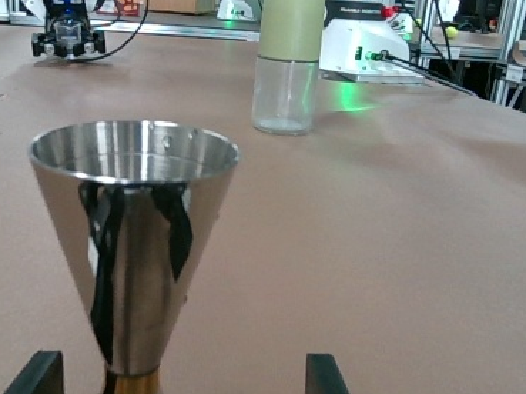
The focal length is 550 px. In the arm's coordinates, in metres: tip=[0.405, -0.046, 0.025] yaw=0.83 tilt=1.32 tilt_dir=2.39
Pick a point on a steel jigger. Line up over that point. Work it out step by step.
Steel jigger: pixel (133, 230)
Where the gripper would land: (185, 373)
Error right in the picture ≈ -0.010 m
Error up in the picture ≈ -0.038 m, after correcting for the viewing angle (in raw pixels, the point is above the landing spot)
Picture right, in the arm's axes = (cos(yaw), sin(yaw)) = (cos(0.83), sin(0.83)) = (0.675, 0.738)
Picture up, in the arm's axes = (-sin(yaw), cos(yaw)) = (-0.738, 0.675)
Move = error right × picture right + error up × picture up = -0.010 × (0.675, 0.738) + (-0.038) × (-0.738, 0.675) = (0.021, -0.033) m
Goal = tip + move = (0.405, -0.046) + (0.021, -0.033) = (0.426, -0.079) m
Distance to move = √(0.021² + (-0.033)²) = 0.039 m
Already lined up (within 0.02 m)? 0.039 ≥ 0.02, so no
